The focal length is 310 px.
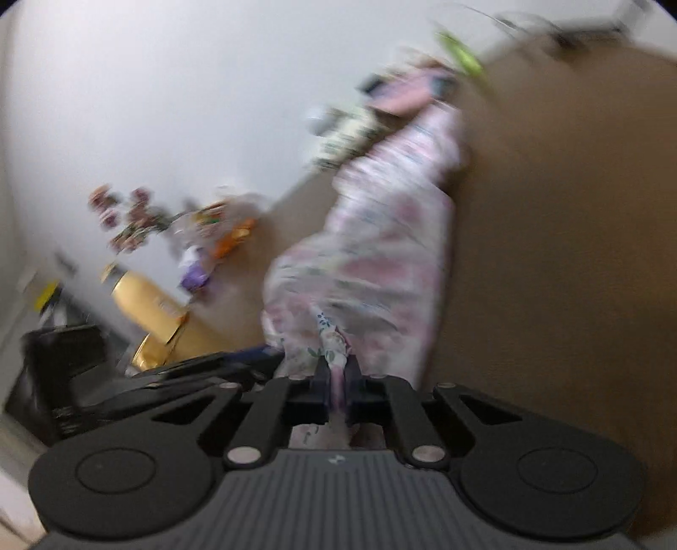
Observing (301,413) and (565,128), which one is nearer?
(301,413)

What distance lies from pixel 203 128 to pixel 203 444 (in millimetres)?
1031

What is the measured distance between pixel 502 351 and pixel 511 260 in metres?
0.059

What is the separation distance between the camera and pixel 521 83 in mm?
290

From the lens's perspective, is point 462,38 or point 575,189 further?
point 462,38

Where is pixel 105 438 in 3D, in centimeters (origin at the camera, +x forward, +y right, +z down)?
(5.1, -5.4, 3.4)

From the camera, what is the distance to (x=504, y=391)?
12.3 centimetres

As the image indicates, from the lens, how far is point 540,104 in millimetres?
233

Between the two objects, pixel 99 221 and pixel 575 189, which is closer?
pixel 575 189

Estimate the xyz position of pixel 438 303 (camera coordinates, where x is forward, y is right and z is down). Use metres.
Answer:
(0.171, 0.055, 0.007)

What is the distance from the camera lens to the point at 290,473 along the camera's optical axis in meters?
0.052

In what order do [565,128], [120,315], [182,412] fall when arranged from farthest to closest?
1. [120,315]
2. [565,128]
3. [182,412]

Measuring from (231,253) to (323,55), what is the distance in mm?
679

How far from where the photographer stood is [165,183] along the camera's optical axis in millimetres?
1040

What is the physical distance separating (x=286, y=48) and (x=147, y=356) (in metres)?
0.872

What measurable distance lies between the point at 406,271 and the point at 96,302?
3.037 m

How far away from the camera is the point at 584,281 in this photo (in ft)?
0.391

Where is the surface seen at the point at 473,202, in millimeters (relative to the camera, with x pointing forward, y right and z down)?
(225, 105, -69)

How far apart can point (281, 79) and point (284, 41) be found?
11.0cm

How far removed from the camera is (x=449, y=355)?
6.24 inches

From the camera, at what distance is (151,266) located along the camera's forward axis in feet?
4.942

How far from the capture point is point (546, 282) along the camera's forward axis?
13.7 centimetres

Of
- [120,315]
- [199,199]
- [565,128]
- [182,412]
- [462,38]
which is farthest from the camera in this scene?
[120,315]
